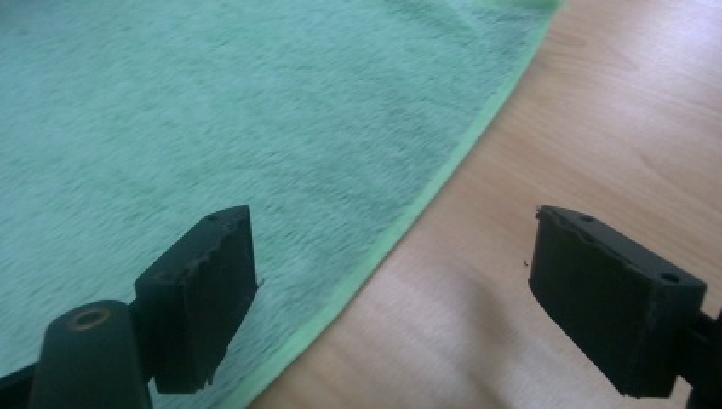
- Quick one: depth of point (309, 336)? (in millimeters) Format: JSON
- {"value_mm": 116}
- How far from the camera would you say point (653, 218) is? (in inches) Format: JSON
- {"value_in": 5.3}
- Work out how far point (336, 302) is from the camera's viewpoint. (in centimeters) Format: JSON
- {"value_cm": 12.1}
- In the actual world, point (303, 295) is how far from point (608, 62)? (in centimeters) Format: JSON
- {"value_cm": 17.7}
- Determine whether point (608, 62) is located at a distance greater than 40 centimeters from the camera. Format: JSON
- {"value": false}
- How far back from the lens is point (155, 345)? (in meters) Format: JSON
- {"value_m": 0.060}
